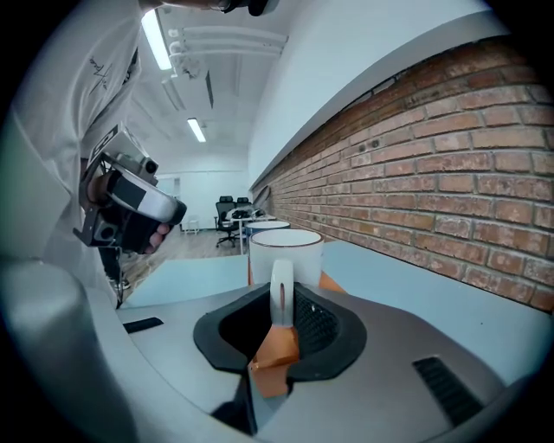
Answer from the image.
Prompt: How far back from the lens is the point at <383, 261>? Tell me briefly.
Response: Looks like 37.1 cm.

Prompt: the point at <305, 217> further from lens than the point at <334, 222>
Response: Yep.

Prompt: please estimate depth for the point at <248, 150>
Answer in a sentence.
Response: I'd estimate 398.5 cm.

